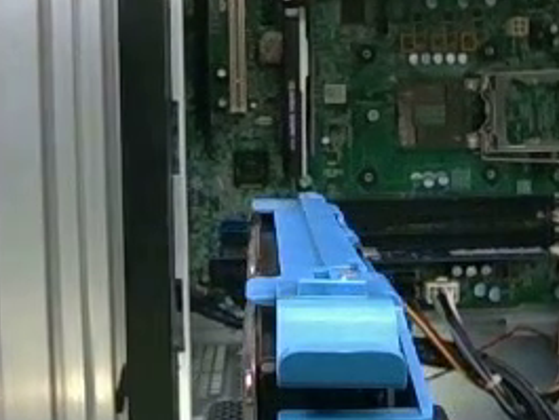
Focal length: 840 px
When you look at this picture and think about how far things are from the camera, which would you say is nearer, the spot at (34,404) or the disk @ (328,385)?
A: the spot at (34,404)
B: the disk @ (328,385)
B
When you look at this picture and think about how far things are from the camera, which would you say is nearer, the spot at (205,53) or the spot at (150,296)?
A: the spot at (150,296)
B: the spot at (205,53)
A
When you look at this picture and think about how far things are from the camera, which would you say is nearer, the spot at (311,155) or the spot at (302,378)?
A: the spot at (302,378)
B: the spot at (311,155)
A
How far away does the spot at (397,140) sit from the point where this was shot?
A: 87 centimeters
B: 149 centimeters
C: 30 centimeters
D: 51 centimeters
D
